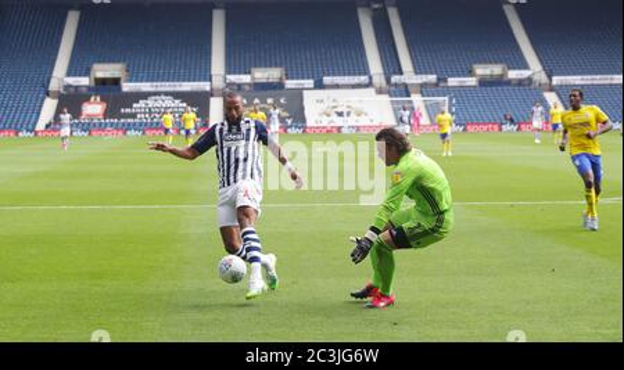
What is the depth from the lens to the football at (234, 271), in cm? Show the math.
Edge pixels: (232, 254), (232, 283)
Physical size parallel to the image plane ≈ 31.1 cm
Size in the image = 283 − 254 = 29 px
Focal length ≈ 870 px
Depth = focal length × physical size / size in the image = 870 × 31.1 / 29 = 933.0 cm
